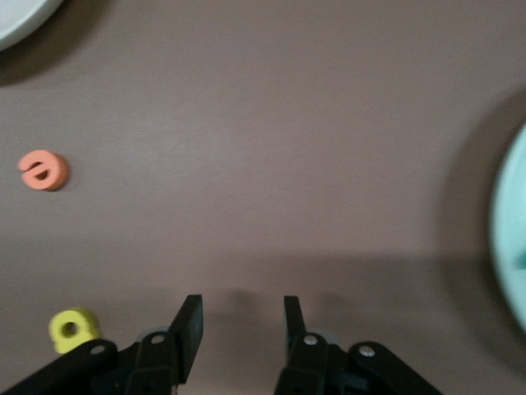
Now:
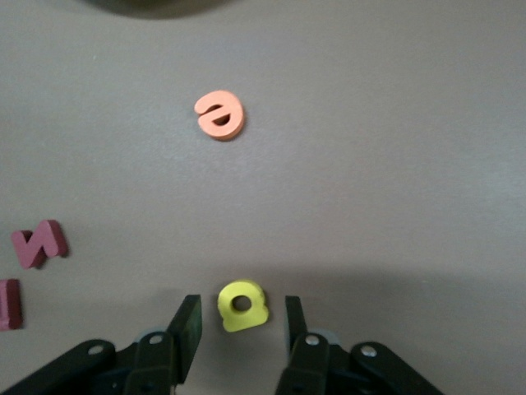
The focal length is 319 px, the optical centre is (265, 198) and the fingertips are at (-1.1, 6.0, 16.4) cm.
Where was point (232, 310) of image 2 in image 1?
[61, 335]
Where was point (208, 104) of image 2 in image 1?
[29, 162]
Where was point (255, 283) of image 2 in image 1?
[84, 310]
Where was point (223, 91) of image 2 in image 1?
[40, 151]
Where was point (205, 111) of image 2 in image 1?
[27, 168]
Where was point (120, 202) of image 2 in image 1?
out of view
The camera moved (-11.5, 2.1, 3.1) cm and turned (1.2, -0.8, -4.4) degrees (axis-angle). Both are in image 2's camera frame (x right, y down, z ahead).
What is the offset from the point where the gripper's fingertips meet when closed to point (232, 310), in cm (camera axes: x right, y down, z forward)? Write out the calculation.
In image 1: (61, 335)
Lens distortion: small
With the camera's turn undone = (61, 335) rotated by (-1.2, 0.8, 4.4) degrees = (55, 326)
Shift in x = 55 - 232 = -177 px
Pixels from centre = 55 - 265 = -210 px
Depth = (focal length × move right - pixels from centre × move ahead) / shift = (319 × (-11.5) - (-210) × 3.1) / (-177) = (-3668.5 - (-651)) / (-177) = -3017.5 / (-177) = 17.0 cm
Right of the camera = (x - centre x) × depth / focal length = (232 - 265) × 17.0 / 319 = -1.8 cm
Down from the camera = (y - centre y) × depth / focal length = (310 - 198) × 17.0 / 319 = 6.0 cm
Offset = (right, down, depth) - fingertips = (-1.8, 6.0, 17.0) - (-1.1, 6.0, 16.4) = (-0.7, 0.0, 0.6) cm
Would the fingertips close on that exact spot? maybe
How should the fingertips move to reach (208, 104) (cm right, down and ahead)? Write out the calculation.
In image 1: (29, 162)
Lens distortion: small
With the camera's turn undone = (29, 162) rotated by (-1.2, 0.8, 4.4) degrees = (40, 151)
Shift in x = 40 - 208 = -168 px
Pixels from centre = 40 - 265 = -225 px
Depth = (focal length × move right - pixels from centre × move ahead) / shift = (319 × (-11.5) - (-225) × 3.1) / (-168) = (-3668.5 - (-697.5)) / (-168) = -2971 / (-168) = 17.7 cm
Right of the camera = (x - centre x) × depth / focal length = (208 - 265) × 17.7 / 319 = -3.2 cm
Down from the camera = (y - centre y) × depth / focal length = (104 - 198) × 17.7 / 319 = -5.2 cm
Offset = (right, down, depth) - fingertips = (-3.2, -5.2, 17.7) - (-1.1, 6.0, 16.4) = (-2.1, -11.2, 1.3) cm
Would the fingertips close on that exact spot? no
